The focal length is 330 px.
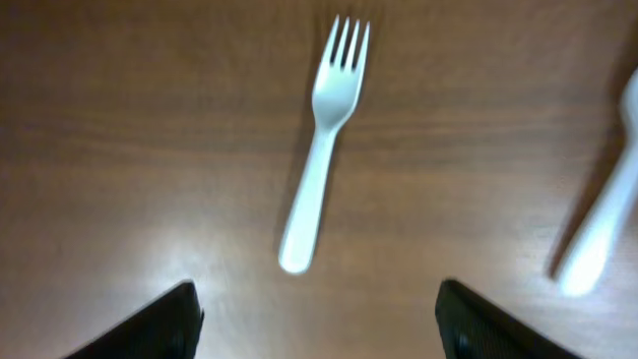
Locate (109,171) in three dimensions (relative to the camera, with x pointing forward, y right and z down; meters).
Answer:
(0.228, -0.145, -0.006)

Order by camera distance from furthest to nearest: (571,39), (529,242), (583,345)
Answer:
1. (583,345)
2. (529,242)
3. (571,39)

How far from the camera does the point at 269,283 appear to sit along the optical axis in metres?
0.242

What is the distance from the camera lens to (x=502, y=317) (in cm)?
6.8

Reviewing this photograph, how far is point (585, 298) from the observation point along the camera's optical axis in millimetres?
214

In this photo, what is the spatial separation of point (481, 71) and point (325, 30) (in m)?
0.087

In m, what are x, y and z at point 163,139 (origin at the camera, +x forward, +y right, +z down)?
(0.214, -0.101, -0.026)

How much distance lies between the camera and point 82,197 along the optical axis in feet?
0.783

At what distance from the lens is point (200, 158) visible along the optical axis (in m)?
0.215

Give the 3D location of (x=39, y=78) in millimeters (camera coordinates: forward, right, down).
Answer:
(212, -180, -65)

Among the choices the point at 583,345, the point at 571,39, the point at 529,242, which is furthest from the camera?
the point at 583,345

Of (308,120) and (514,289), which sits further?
(514,289)

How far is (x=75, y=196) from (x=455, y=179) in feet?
0.863

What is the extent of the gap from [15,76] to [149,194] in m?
0.111

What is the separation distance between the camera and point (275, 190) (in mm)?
216

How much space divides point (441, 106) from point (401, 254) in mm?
99

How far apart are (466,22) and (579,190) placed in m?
0.119

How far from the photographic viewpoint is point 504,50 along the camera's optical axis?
0.562ft

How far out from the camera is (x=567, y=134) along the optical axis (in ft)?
0.594

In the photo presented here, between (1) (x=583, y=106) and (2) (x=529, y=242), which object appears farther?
(2) (x=529, y=242)

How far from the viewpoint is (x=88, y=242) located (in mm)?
252

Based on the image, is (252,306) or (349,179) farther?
(252,306)

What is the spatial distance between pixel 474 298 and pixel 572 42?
0.161 m
